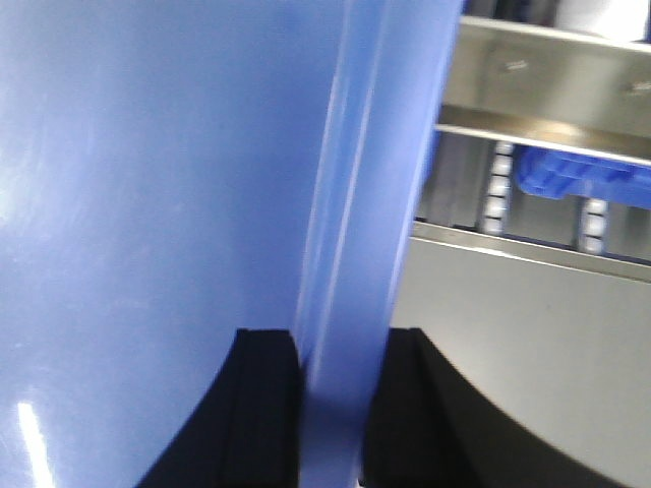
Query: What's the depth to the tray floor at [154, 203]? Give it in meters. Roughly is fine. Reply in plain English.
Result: The distance from the camera to the tray floor at [154, 203] is 0.17 m.
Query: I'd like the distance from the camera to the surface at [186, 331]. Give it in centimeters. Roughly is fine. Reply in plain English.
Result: The range from the camera to the surface at [186, 331] is 18 cm.
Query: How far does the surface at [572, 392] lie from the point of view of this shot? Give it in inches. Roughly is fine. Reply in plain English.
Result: Relative to the camera, the surface at [572, 392] sits at a depth of 38 in.
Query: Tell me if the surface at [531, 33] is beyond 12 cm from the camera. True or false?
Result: True.
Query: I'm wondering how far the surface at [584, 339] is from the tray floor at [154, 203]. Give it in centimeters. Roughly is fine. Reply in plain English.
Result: The distance separating the tray floor at [154, 203] and the surface at [584, 339] is roughly 97 cm.
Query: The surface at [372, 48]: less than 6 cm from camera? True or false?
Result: False.
